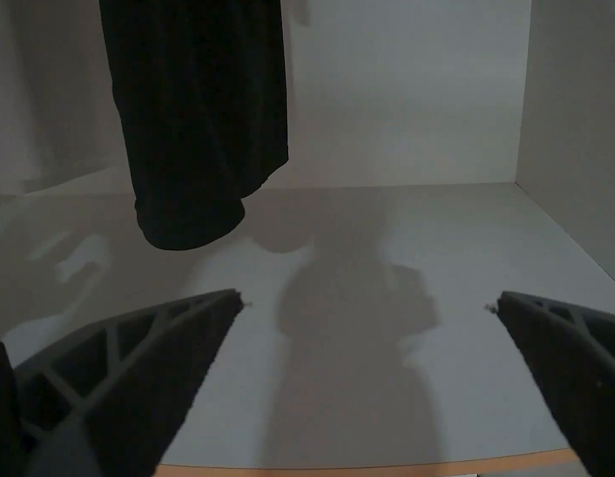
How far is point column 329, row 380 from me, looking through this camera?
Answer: Estimated at 14 inches.
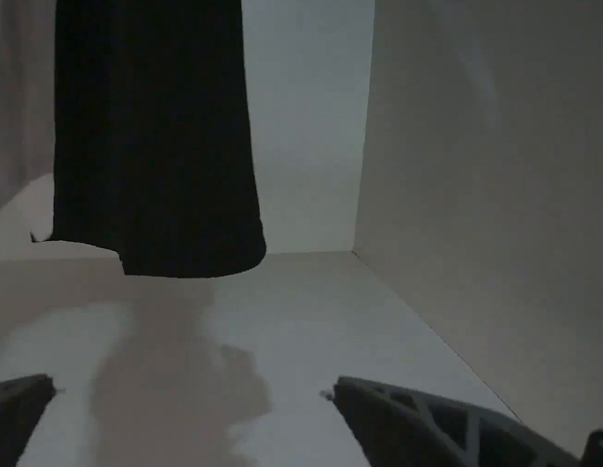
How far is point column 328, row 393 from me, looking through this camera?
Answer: Estimated at 17 inches.
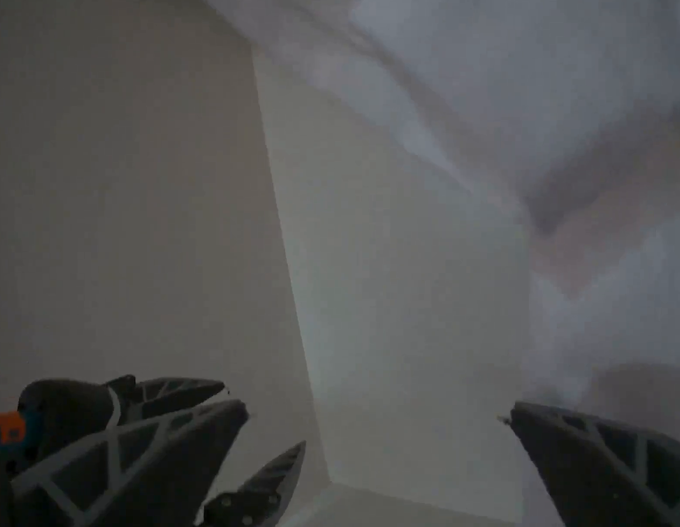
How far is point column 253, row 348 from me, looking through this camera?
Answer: Estimated at 29 inches.
